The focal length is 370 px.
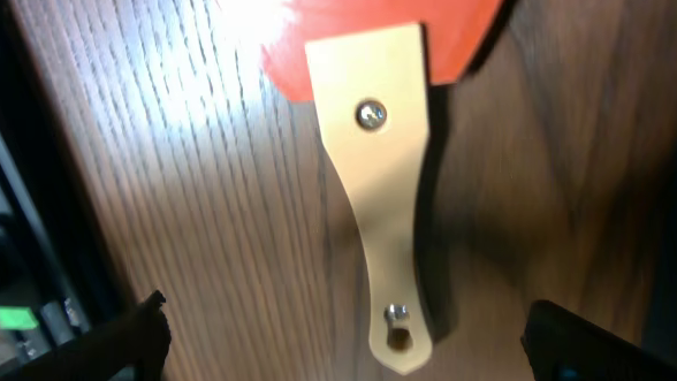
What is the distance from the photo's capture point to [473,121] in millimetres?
122

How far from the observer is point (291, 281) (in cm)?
16.4

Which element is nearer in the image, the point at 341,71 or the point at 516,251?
the point at 341,71

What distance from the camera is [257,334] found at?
0.181m

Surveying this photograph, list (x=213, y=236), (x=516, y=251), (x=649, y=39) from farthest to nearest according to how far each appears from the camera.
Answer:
(x=213, y=236), (x=516, y=251), (x=649, y=39)

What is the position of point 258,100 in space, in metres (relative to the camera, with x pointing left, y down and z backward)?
(0.029, -0.033, -0.136)

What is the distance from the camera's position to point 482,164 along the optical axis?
127mm

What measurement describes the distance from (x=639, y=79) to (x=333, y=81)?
9.0 cm

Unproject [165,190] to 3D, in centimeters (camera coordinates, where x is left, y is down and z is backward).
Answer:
(7.4, 0.0, -16.0)

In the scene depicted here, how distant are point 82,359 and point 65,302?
0.455ft

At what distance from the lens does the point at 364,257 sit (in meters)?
0.151

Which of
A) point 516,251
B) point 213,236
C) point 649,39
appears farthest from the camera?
point 213,236

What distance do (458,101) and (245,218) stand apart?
9.5cm

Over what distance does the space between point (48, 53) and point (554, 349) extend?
196 mm

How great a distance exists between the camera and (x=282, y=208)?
15.1 centimetres

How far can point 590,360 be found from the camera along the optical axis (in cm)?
7.0

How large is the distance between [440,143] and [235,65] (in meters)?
0.077

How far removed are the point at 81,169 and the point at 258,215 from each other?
84 millimetres

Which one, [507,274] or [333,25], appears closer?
[333,25]

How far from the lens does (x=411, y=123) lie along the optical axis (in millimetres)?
111

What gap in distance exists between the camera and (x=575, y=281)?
0.135 m

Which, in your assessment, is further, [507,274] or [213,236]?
[213,236]

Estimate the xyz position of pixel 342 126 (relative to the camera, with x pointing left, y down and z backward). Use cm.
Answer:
(-0.1, -2.0, -11.5)
